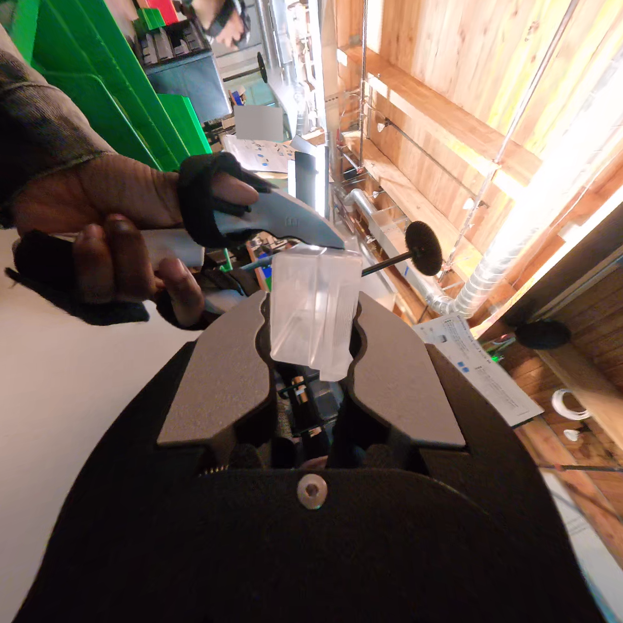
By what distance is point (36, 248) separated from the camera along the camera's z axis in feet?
0.399

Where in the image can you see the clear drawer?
(313, 313)

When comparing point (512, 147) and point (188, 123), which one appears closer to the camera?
point (188, 123)

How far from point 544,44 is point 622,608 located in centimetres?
587.2

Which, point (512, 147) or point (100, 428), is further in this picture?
point (512, 147)

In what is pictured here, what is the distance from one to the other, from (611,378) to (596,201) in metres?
1.693

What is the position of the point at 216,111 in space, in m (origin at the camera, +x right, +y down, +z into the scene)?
(-0.307, -0.650, 0.848)

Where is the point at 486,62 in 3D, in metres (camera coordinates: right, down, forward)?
(1.666, -2.373, 2.488)

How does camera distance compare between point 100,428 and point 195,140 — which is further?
point 195,140

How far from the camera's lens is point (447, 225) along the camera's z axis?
3737 millimetres

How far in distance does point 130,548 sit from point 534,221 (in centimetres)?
250.6

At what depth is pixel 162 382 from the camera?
77 mm

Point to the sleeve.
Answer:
[37, 121]

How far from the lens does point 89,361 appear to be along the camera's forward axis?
0.223 metres

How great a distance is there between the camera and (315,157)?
818 millimetres

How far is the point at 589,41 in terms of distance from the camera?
1.813 m

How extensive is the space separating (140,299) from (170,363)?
0.273 ft

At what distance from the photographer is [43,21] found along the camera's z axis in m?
0.283

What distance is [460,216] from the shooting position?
11.593 ft

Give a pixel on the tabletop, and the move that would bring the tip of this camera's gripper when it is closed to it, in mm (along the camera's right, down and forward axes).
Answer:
(50, 387), offset (-183, 62, 39)
